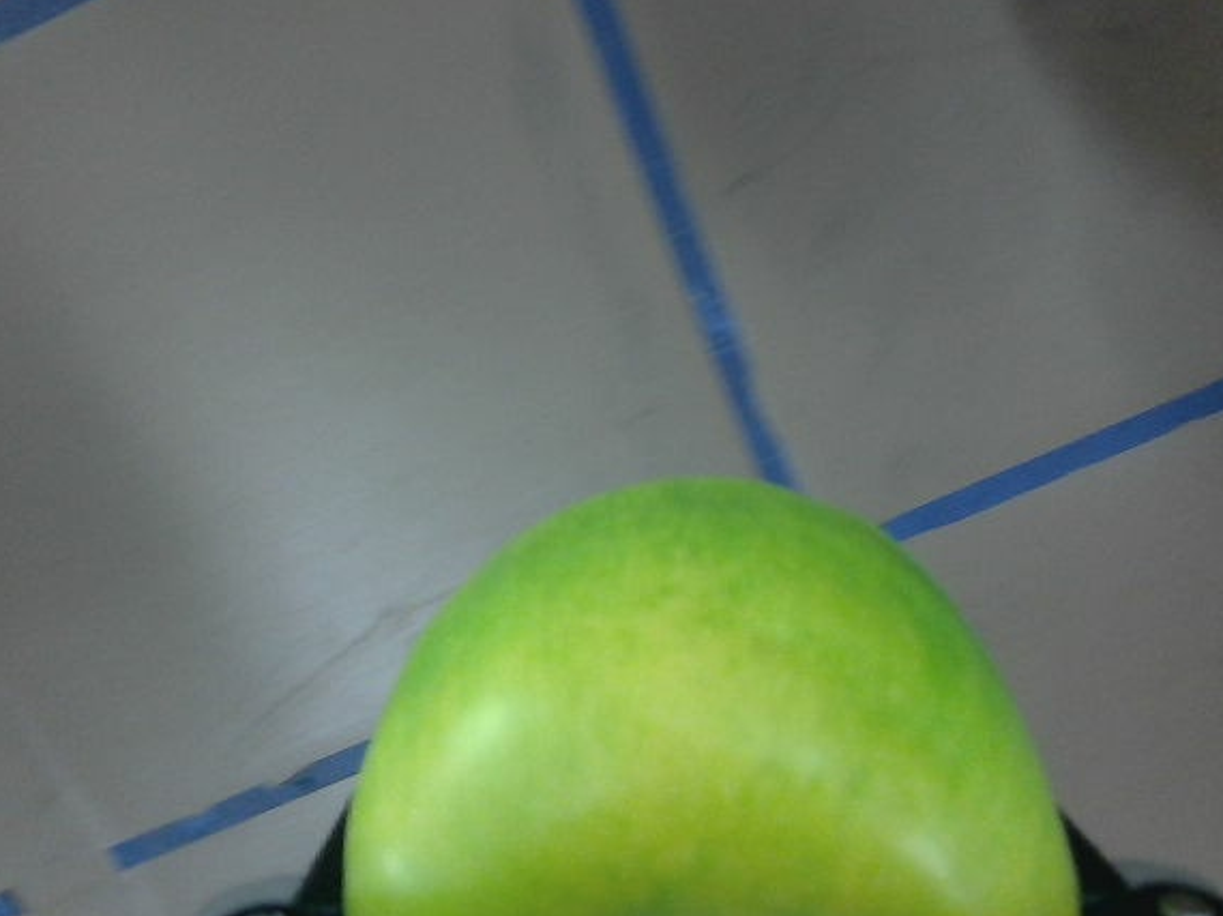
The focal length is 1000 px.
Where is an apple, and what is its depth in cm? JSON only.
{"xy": [698, 713], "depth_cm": 9.9}
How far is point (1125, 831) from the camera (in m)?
0.36
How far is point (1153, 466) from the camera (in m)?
0.32
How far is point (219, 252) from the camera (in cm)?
28.1
